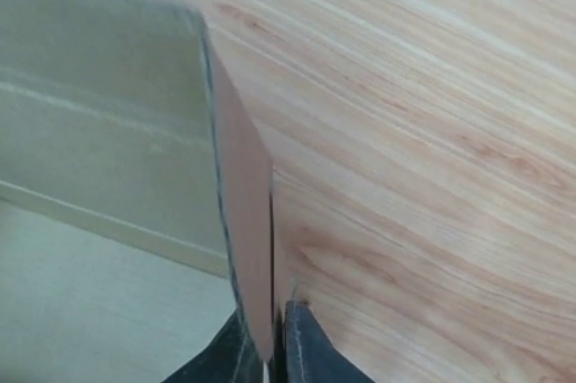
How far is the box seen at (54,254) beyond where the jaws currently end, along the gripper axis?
86 mm
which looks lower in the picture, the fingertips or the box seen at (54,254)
the fingertips
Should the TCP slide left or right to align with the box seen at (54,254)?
left
